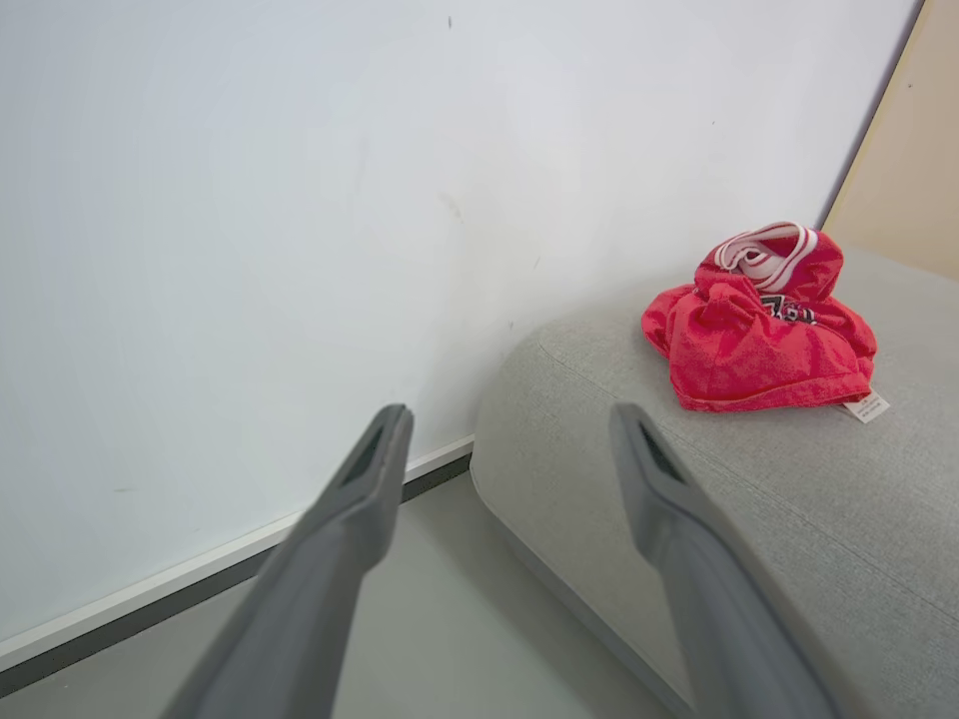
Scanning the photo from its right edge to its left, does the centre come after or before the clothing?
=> after
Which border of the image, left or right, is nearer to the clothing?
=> right
